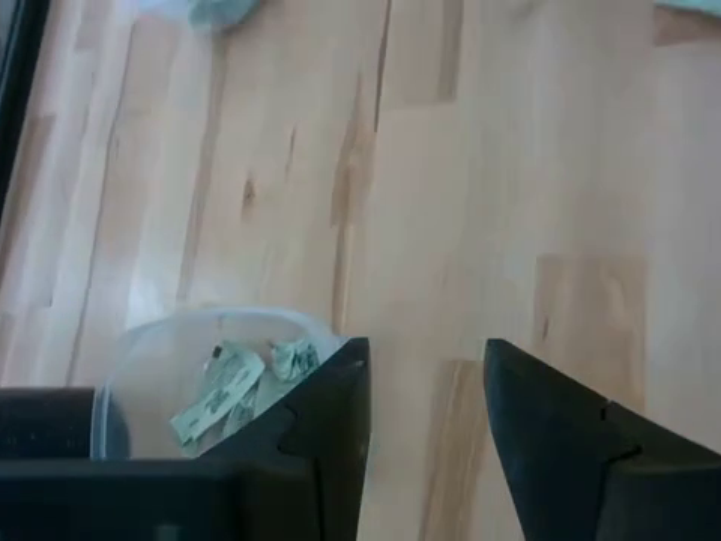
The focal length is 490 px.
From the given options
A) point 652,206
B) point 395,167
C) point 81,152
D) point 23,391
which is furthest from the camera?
point 81,152

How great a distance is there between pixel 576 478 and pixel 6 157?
0.516m

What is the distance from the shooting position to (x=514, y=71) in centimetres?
23.1

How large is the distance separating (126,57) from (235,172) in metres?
0.167

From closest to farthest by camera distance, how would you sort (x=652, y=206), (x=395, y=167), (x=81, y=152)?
(x=652, y=206) < (x=395, y=167) < (x=81, y=152)

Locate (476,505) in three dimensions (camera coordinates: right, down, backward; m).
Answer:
(0.049, 0.100, -0.202)

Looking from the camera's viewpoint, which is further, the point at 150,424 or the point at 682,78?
the point at 150,424

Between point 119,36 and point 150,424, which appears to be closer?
point 150,424

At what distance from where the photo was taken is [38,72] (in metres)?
0.447

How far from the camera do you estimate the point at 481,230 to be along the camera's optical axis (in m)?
0.224

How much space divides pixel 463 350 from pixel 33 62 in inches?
18.35

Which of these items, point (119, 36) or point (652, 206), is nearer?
point (652, 206)

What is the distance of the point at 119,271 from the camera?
0.343 metres

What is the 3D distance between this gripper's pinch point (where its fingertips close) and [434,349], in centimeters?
11.8

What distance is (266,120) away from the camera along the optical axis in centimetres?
30.3

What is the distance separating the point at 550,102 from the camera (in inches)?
8.63

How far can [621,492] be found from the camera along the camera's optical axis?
5.4cm

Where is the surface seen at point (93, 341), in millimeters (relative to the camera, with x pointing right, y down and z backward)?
(-183, 49, -341)

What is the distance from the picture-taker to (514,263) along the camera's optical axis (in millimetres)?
214

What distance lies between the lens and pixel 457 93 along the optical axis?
0.244 metres

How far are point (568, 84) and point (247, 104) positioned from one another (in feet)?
0.636

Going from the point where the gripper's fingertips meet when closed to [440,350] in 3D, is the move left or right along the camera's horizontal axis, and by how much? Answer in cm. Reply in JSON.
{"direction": "right", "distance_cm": 2.2}

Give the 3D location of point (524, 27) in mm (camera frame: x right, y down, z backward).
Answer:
(80, -118, -232)

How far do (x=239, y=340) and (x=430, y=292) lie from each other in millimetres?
117

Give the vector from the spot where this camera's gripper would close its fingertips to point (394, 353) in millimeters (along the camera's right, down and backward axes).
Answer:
(1, 20, -125)

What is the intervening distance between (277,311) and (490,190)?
13.1 cm

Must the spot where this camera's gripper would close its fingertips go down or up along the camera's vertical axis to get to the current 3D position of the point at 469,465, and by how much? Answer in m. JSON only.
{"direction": "down", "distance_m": 0.064}
